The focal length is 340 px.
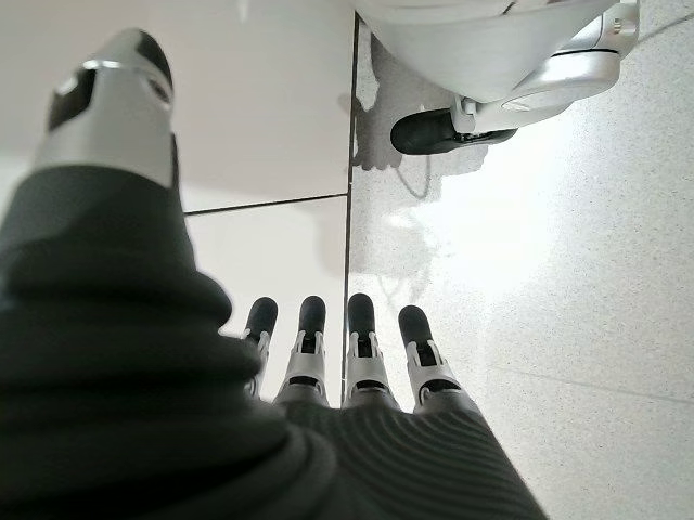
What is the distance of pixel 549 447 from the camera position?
62.5 centimetres

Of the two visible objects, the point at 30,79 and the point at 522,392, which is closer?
the point at 30,79

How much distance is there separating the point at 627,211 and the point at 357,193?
413mm

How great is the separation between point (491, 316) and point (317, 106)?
46.8 cm

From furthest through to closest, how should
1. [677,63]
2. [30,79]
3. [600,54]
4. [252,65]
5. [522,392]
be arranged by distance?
[522,392] → [677,63] → [252,65] → [600,54] → [30,79]

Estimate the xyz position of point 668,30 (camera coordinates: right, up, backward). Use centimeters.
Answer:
(46.8, 28.5, -47.2)

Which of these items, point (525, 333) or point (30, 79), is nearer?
point (30, 79)

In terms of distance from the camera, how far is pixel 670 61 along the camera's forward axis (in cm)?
47.7

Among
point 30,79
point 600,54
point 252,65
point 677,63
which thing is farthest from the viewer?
point 677,63

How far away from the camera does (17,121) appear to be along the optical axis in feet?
0.469

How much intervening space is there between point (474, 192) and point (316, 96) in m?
0.325

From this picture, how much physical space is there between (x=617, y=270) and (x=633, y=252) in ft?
0.109

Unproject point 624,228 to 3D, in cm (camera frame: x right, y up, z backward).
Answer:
(45.4, 1.9, -52.9)

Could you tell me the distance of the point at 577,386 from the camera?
59.2cm

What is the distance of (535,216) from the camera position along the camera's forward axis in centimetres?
56.2

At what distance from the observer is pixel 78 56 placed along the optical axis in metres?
0.163

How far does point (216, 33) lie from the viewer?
0.812 feet

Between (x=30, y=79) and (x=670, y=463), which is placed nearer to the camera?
(x=30, y=79)

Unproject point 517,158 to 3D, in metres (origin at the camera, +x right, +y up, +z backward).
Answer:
(0.311, 0.131, -0.556)

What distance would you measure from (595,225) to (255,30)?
0.559 metres

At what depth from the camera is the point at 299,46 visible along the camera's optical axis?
1.209 ft

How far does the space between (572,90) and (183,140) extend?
0.831ft

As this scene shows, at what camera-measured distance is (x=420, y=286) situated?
0.643 metres
